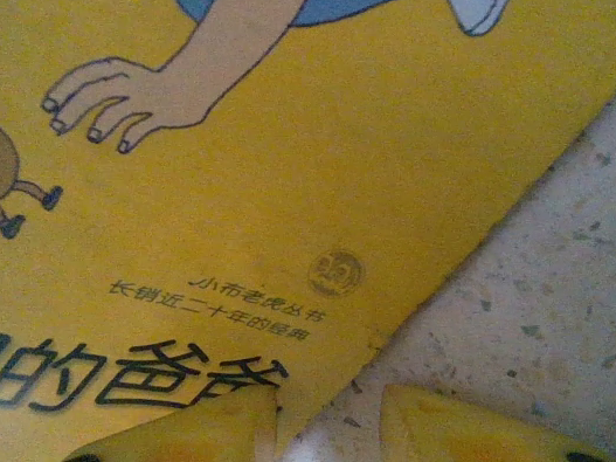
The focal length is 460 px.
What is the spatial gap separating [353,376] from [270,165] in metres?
0.050

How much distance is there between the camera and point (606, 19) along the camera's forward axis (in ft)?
0.222

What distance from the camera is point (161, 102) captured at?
2.46 inches

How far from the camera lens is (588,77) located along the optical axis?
0.072 m

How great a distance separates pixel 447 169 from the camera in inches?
2.96

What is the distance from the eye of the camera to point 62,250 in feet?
0.228

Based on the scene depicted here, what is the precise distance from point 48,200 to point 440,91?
5.9 centimetres

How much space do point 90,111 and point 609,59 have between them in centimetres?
7.8

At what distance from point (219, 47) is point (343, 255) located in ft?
0.127

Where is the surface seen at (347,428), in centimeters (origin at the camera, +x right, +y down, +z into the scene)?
(0.9, 4.2, 9.7)

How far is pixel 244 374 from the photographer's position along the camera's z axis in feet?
0.295

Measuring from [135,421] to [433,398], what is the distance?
58 millimetres

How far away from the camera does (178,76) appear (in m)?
0.062

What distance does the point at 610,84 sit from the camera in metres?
0.073

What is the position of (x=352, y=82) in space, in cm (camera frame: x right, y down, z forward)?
(0.6, -2.1, 6.6)

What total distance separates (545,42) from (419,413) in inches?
2.42

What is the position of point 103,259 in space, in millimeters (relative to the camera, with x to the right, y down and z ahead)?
(-32, 4, 72)

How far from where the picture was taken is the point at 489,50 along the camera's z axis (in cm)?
6.7
